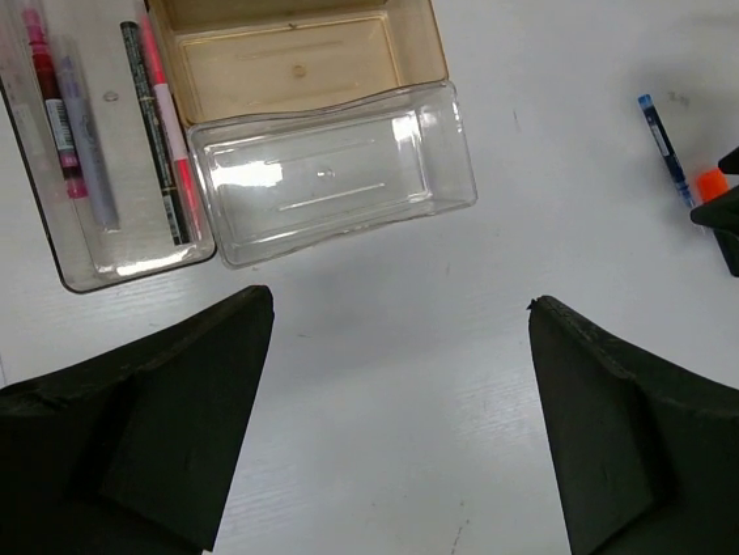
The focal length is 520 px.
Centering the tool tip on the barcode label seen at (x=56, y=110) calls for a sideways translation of 21.0 cm to the left.
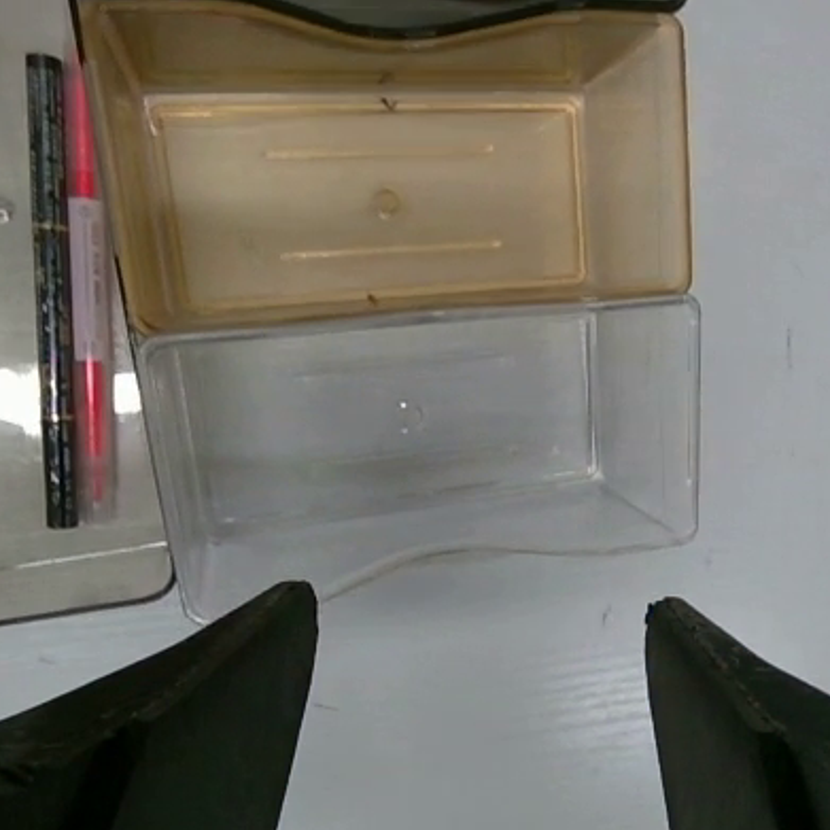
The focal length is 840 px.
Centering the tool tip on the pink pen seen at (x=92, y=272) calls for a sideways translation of 12.5 cm to the left.
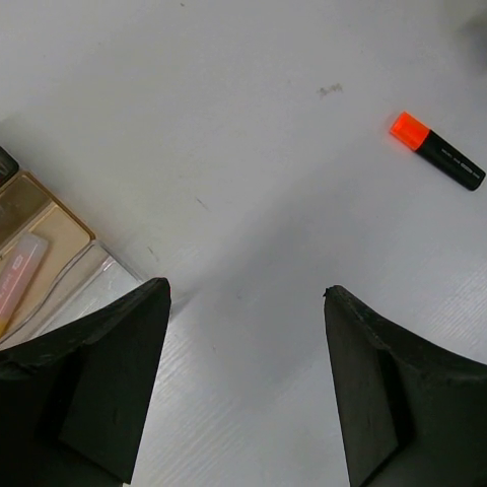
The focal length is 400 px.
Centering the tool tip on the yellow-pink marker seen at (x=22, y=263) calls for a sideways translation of 19.8 cm to the left.
